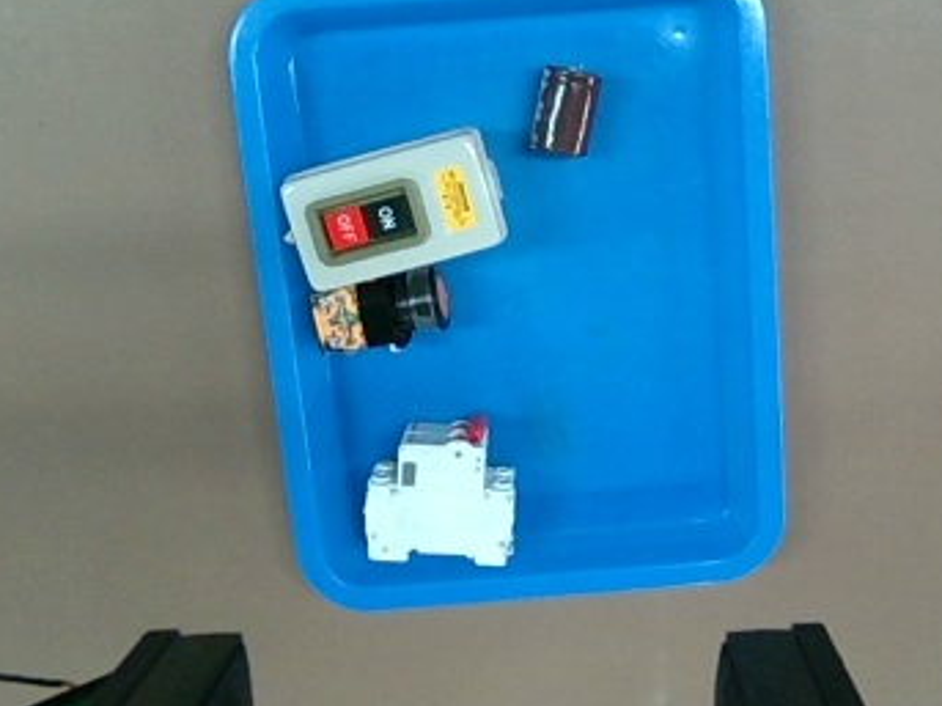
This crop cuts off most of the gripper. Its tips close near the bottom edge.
How far away from the fingertips is the blue tray at (613, 342)? Tell me briefly.
Close to 42 cm.
